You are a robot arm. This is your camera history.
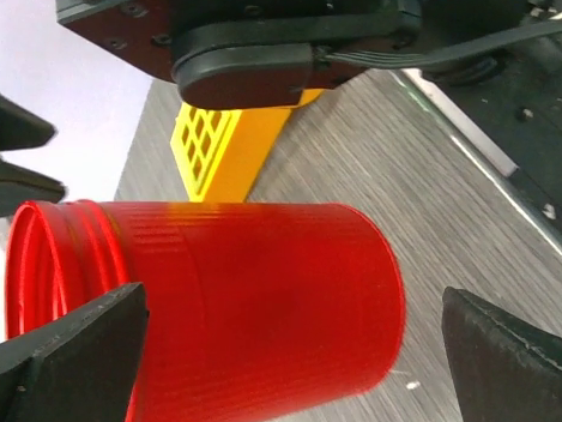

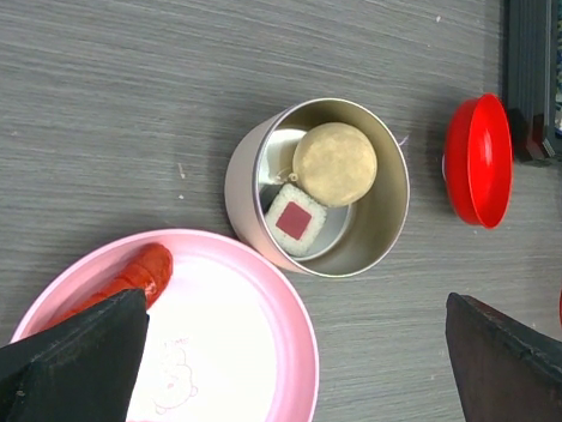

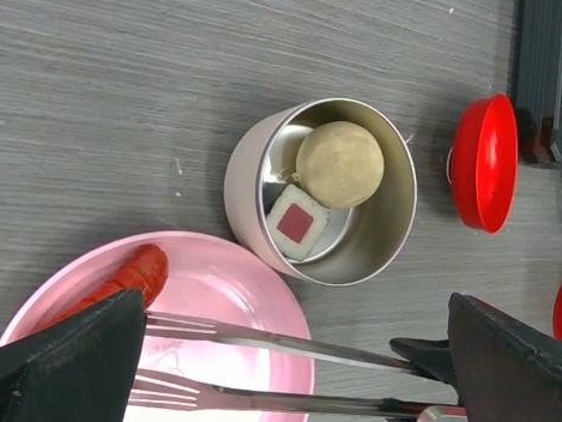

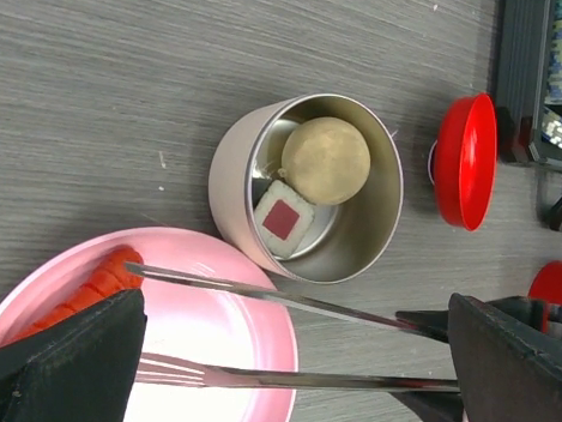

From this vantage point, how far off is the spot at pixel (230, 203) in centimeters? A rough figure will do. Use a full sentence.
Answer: The distance from the camera to the spot at pixel (230, 203) comes out to 31 centimeters.
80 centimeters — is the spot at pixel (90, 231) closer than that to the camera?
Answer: Yes
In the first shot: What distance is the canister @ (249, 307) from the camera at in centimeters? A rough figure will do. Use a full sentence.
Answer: From the look of it, the canister @ (249, 307) is 19 centimeters from the camera.
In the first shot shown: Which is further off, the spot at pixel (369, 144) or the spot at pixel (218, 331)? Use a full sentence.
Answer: Looking at the spot at pixel (369, 144) and the spot at pixel (218, 331), the one further back is the spot at pixel (369, 144).
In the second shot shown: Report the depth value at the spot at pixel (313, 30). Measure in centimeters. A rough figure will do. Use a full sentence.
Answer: The spot at pixel (313, 30) lies at roughly 40 centimeters from the camera.
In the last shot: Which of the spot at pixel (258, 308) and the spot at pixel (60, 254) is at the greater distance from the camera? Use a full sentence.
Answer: As for the spot at pixel (258, 308) and the spot at pixel (60, 254), the farther away is the spot at pixel (258, 308).
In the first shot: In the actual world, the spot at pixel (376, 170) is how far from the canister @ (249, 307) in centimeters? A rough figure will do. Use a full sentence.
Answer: Between the spot at pixel (376, 170) and the canister @ (249, 307), the distance is 11 centimeters.
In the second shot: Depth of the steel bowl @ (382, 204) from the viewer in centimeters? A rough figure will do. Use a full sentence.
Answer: Measured from the camera, the steel bowl @ (382, 204) is 37 centimeters away.
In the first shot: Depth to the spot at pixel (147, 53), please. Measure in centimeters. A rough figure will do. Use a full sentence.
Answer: The camera is separated from the spot at pixel (147, 53) by 15 centimeters.
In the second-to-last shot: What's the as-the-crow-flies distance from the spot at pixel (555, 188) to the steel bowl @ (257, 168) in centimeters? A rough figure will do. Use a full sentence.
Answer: The Euclidean distance from the spot at pixel (555, 188) to the steel bowl @ (257, 168) measures 36 centimeters.
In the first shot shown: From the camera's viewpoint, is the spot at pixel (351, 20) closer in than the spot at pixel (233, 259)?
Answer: Yes
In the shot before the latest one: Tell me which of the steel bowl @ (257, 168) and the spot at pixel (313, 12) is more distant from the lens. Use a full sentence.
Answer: Of the steel bowl @ (257, 168) and the spot at pixel (313, 12), the more distant from the viewpoint is the spot at pixel (313, 12).
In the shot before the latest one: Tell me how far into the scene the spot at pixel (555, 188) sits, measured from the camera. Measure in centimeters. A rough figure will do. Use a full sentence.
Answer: The distance from the camera to the spot at pixel (555, 188) is 51 centimeters.
